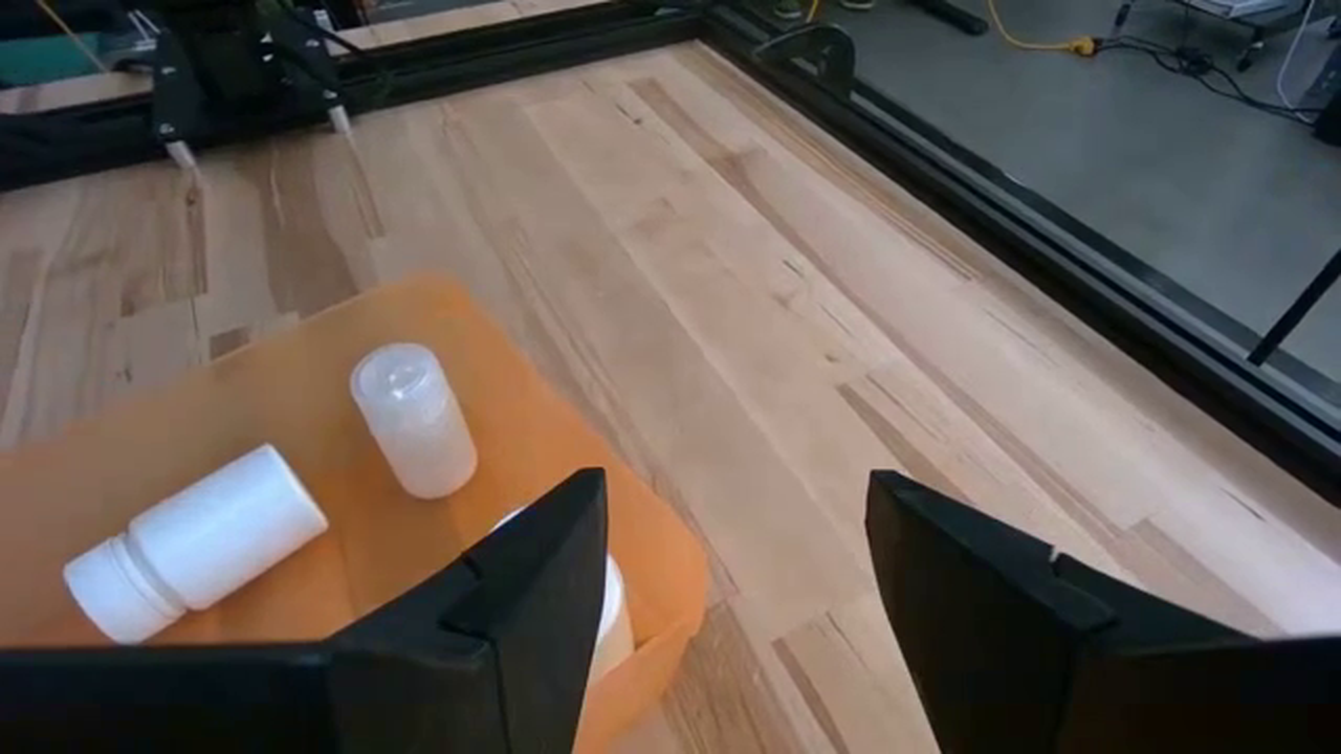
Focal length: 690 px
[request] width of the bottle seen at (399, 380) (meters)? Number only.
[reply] 0.031
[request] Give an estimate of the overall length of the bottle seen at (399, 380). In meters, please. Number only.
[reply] 0.063
